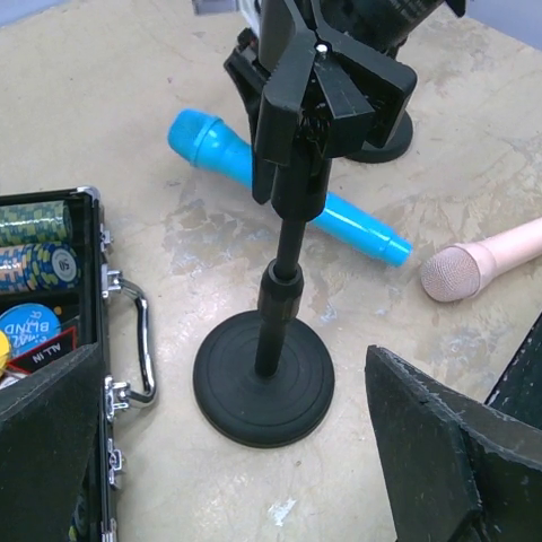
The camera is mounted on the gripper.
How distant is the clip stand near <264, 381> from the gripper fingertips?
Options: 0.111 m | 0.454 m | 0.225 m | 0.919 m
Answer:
0.225 m
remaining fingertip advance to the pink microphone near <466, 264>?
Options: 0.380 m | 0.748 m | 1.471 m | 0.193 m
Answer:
0.193 m
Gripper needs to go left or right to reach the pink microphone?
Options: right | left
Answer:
right
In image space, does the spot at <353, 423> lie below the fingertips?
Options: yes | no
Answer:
yes
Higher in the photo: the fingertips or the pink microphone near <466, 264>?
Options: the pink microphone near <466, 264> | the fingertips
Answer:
the pink microphone near <466, 264>
